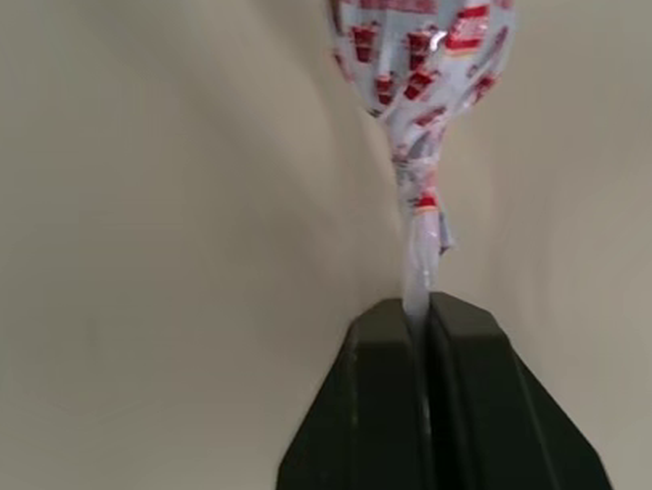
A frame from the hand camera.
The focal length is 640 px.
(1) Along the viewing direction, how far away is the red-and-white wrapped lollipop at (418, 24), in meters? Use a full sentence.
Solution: The range from the camera to the red-and-white wrapped lollipop at (418, 24) is 0.080 m.
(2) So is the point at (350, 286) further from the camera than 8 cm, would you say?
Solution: yep
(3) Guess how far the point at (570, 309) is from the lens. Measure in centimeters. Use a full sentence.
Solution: The point at (570, 309) lies at roughly 10.2 cm from the camera.
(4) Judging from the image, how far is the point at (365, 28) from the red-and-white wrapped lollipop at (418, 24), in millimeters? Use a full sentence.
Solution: Measured in 3D, the distance from the point at (365, 28) to the red-and-white wrapped lollipop at (418, 24) is 7 mm.
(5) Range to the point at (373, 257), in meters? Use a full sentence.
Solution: The z-distance from the camera to the point at (373, 257) is 0.101 m.
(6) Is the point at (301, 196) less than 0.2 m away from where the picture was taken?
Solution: yep
